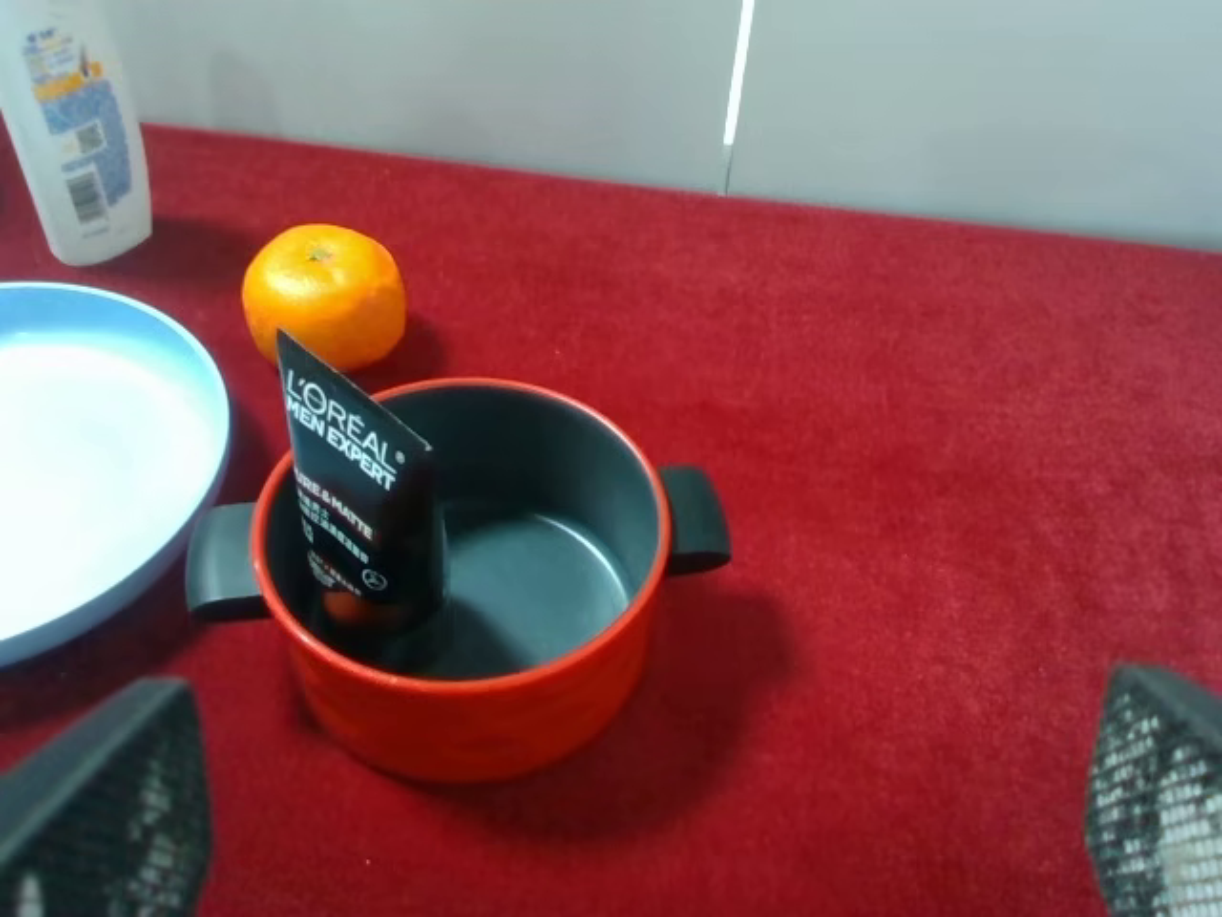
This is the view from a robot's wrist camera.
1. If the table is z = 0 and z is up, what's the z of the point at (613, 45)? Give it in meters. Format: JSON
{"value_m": 0.071}
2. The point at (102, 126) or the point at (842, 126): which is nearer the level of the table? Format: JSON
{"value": "point at (842, 126)"}
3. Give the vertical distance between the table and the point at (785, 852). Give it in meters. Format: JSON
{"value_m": 0.000}
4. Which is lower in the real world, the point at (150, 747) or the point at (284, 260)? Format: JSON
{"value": "point at (284, 260)"}
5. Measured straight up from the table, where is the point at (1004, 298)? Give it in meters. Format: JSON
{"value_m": 0.000}
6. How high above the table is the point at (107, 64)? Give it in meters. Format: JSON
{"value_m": 0.095}
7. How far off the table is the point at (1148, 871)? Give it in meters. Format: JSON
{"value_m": 0.285}
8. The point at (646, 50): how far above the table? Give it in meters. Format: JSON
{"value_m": 0.071}
